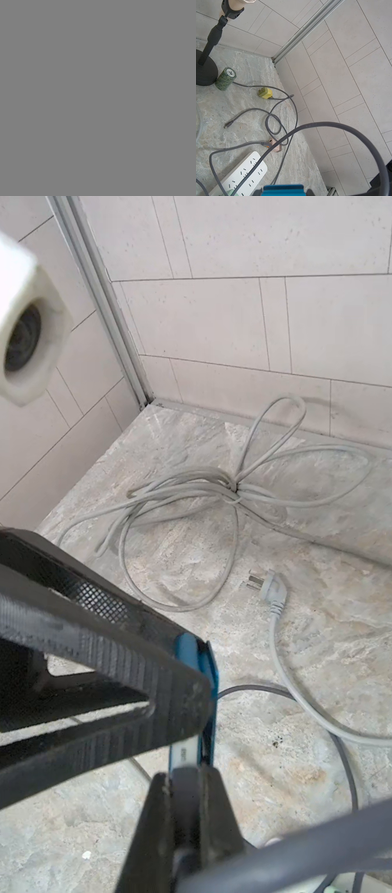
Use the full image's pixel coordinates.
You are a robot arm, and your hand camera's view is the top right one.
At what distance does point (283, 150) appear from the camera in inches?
20.94

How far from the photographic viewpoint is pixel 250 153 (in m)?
0.400

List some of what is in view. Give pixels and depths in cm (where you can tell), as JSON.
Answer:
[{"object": "gray cable", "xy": [339, 125]}, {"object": "mic stand", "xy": [197, 68], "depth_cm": 39.7}]

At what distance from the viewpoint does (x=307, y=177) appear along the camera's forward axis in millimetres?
571

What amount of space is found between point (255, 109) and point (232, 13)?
0.965ft

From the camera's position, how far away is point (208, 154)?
326 millimetres

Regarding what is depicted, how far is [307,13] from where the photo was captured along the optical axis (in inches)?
24.50

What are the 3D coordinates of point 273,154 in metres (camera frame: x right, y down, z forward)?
(-0.077, 0.191, 0.485)

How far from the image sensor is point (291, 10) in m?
0.572

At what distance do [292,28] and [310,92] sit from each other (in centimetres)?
28.9

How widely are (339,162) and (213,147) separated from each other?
57.2 cm

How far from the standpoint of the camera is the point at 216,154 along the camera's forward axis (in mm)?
340

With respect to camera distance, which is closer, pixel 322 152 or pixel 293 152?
pixel 293 152

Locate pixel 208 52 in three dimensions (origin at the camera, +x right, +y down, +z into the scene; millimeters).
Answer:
(-230, -111, 376)

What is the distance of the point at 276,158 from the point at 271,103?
8.46 inches

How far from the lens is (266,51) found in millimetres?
699

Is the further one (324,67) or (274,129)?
(324,67)

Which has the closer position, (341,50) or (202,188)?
(202,188)
